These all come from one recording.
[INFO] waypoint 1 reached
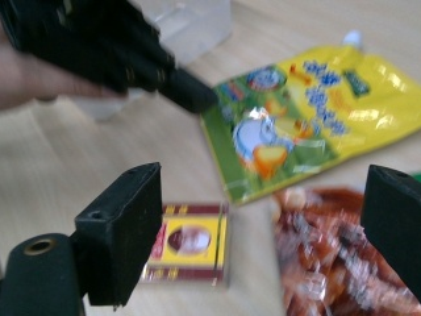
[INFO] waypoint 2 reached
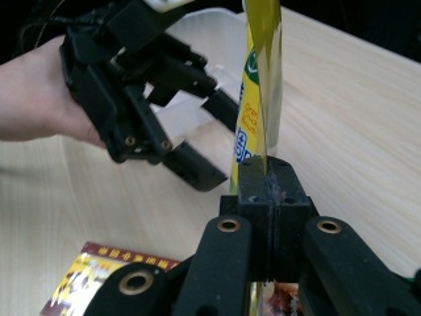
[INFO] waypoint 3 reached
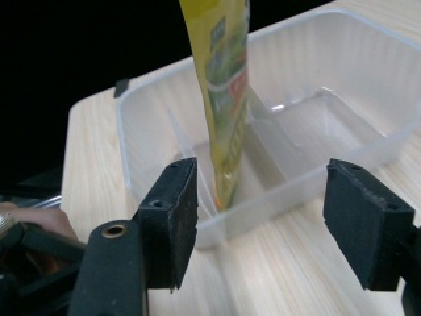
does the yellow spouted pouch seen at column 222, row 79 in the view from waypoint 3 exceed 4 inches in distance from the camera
Yes
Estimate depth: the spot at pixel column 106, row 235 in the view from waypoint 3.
About 2.6 inches
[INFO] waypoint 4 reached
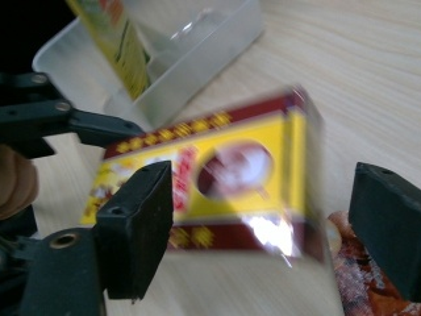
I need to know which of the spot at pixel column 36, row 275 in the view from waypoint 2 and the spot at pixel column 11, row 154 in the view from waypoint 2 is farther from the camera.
The spot at pixel column 11, row 154 in the view from waypoint 2
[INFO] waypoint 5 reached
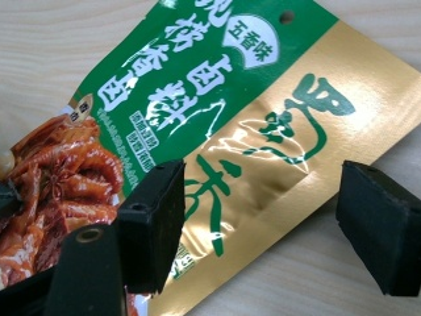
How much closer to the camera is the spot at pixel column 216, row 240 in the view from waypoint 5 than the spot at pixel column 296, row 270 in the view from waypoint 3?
3.3 inches
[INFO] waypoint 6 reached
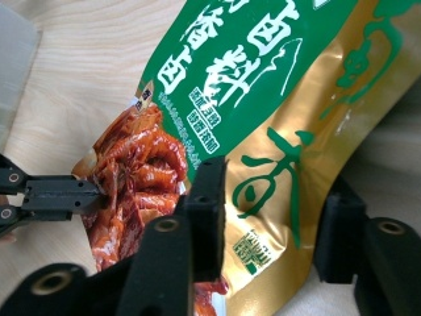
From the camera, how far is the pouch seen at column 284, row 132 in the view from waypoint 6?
About 4.1 inches
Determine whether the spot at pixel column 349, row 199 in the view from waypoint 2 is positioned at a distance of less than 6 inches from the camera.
No
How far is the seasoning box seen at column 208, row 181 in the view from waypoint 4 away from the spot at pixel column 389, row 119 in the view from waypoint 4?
About 6.9 inches
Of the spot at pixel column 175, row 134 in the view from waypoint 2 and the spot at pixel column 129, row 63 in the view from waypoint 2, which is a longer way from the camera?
The spot at pixel column 175, row 134 in the view from waypoint 2
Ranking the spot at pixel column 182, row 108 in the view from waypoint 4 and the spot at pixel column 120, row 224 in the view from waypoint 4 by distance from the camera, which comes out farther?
The spot at pixel column 182, row 108 in the view from waypoint 4
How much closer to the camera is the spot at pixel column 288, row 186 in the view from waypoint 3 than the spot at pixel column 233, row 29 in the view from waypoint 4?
3.8 inches
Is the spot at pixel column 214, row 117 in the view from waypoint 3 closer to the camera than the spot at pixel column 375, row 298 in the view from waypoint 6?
No
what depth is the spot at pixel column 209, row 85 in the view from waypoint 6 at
About 5.3 inches
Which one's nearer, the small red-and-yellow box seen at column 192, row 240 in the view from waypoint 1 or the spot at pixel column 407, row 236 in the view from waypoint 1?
The spot at pixel column 407, row 236 in the view from waypoint 1
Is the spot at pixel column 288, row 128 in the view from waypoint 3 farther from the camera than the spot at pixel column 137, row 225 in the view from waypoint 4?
Yes
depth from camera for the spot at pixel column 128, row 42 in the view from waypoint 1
About 7.9 inches
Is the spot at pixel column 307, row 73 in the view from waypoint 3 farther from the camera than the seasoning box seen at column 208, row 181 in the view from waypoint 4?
Yes
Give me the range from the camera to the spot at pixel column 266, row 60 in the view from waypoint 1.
About 13.3 inches
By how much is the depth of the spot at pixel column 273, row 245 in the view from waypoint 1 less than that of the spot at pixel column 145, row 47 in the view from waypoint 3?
26.3 inches
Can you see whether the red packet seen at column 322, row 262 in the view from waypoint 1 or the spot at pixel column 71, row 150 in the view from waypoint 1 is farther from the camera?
The spot at pixel column 71, row 150 in the view from waypoint 1
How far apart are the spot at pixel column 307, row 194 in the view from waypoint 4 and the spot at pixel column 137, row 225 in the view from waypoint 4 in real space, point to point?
About 2.1 inches
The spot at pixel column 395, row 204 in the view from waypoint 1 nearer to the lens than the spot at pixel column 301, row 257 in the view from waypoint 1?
Yes
